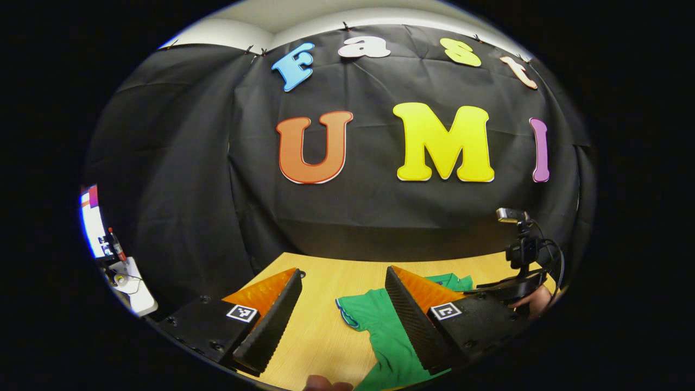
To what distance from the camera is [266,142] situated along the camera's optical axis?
2.127 feet

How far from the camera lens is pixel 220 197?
0.635m

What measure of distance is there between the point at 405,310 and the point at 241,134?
2.870 ft

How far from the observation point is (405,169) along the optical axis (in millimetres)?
531

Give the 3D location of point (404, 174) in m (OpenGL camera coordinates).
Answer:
(0.190, 0.089, -0.534)

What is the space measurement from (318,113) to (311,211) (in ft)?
1.420

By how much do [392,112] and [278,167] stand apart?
0.492 meters

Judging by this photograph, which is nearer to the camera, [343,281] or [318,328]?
[318,328]

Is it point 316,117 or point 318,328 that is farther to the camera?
point 316,117

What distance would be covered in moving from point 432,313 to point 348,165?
0.554m

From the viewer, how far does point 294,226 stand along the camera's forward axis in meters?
0.659

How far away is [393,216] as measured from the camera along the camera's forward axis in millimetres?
558

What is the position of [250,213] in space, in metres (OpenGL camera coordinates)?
(-0.436, -0.074, -0.705)

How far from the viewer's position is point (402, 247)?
58.5cm

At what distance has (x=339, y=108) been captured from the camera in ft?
1.873

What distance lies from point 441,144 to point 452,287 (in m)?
0.520

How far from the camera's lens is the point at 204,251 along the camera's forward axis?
1.703 feet

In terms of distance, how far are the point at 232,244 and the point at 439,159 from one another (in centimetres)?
93.7

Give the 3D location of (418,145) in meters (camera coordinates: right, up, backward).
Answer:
(0.236, 0.196, -0.508)

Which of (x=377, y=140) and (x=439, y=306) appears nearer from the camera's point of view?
(x=439, y=306)

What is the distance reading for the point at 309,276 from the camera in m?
0.531

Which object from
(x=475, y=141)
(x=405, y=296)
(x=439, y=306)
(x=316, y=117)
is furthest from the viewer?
(x=316, y=117)

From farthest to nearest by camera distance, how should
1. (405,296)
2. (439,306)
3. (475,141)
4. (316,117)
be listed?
(316,117) > (475,141) > (405,296) > (439,306)
